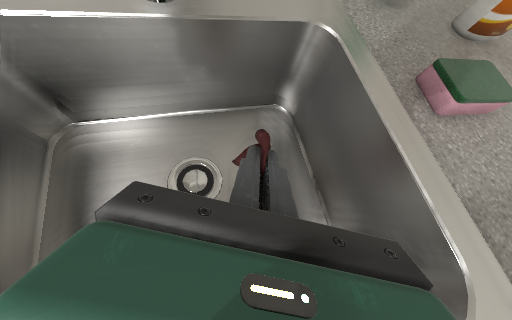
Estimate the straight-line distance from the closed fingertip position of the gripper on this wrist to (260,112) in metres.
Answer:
0.242

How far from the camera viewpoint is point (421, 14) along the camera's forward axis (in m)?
0.336

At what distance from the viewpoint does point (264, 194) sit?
0.128m

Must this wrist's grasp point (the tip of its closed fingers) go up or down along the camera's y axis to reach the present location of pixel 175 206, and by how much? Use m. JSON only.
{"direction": "down", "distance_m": 0.017}

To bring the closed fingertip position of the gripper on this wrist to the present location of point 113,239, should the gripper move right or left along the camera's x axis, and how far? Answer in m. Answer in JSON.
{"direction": "left", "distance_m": 0.041}

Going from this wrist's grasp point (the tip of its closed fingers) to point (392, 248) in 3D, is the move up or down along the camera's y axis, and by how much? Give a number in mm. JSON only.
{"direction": "down", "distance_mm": 36}

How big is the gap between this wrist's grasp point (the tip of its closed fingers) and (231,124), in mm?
216

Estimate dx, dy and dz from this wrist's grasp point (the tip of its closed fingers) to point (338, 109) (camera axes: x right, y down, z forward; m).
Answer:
(0.119, -0.075, 0.100)

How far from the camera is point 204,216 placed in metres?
0.065

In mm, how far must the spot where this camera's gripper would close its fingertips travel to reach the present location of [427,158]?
184

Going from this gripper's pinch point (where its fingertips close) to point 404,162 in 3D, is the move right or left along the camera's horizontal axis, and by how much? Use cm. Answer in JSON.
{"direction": "right", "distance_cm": 15.6}

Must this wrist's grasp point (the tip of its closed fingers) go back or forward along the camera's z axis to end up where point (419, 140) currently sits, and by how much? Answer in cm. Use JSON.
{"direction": "forward", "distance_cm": 2.9}

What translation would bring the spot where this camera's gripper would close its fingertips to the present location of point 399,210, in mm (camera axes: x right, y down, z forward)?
(160, 59, 32)

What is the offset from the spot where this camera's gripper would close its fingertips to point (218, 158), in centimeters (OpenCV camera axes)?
(-7.4, -0.2, 16.5)

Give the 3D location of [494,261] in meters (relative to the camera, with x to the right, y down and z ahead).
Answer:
(0.218, 0.093, 0.173)

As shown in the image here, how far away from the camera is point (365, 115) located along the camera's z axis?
9.58 inches

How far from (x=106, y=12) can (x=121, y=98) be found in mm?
130

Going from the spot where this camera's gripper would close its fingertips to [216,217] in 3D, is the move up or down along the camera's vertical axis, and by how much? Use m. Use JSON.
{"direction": "down", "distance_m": 0.021}

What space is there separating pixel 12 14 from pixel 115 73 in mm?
94

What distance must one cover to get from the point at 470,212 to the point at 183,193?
0.913 feet
